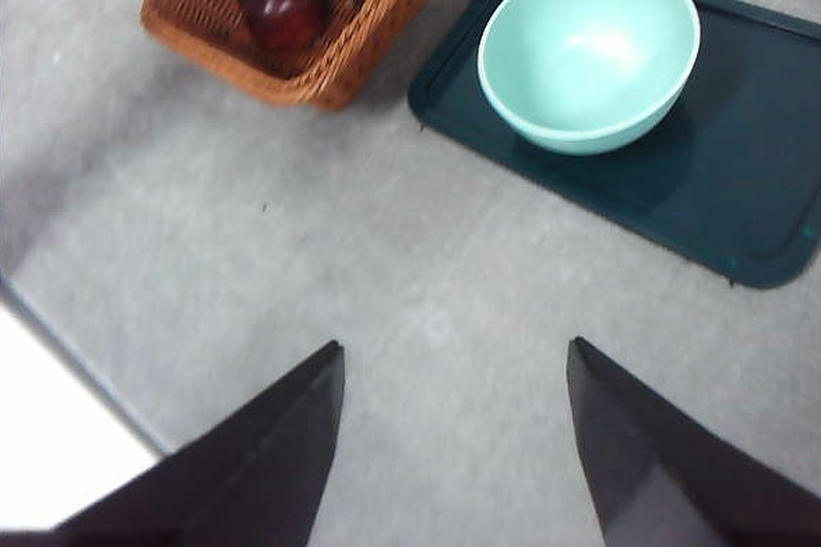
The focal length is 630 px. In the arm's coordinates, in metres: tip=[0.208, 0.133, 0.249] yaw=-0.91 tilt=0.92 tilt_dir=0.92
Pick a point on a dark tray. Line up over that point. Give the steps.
Dark tray: at (737, 183)
Where the gripper would land: (595, 483)
Offset right in the picture ≈ 0.094 m
Offset up in the picture ≈ 0.150 m
Picture right, in the arm's axes = (cos(yaw), sin(yaw)) = (cos(-0.91), sin(-0.91)) = (0.614, -0.790)
Picture up, in the arm's axes = (-sin(yaw), cos(yaw)) = (0.790, 0.614)
Move = offset right · picture right + offset up · picture up = 0.094 · (0.614, -0.790) + 0.150 · (0.790, 0.614) = (0.176, 0.018) m
Target = tip + move = (0.208, 0.133) + (0.176, 0.018) = (0.384, 0.151) m
Distance to move = √(0.176² + 0.018²) = 0.177 m
Lined up before the move (within 0.02 m)? 0.177 ≥ 0.02, so no
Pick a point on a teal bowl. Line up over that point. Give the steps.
Teal bowl: at (588, 52)
Where the gripper would land: (595, 483)
Offset right in the picture ≈ 0.024 m
Offset up in the picture ≈ 0.250 m
Picture right, in the arm's axes = (cos(yaw), sin(yaw)) = (cos(-0.91), sin(-0.91)) = (0.614, -0.790)
Picture up, in the arm's axes = (-sin(yaw), cos(yaw)) = (0.790, 0.614)
Move = offset right · picture right + offset up · picture up = 0.024 · (0.614, -0.790) + 0.250 · (0.790, 0.614) = (0.212, 0.135) m
Target = tip + move = (0.208, 0.133) + (0.212, 0.135) = (0.420, 0.268) m
Distance to move = √(0.212² + 0.135²) = 0.251 m
Lined up before the move (within 0.02 m)? 0.251 ≥ 0.02, so no
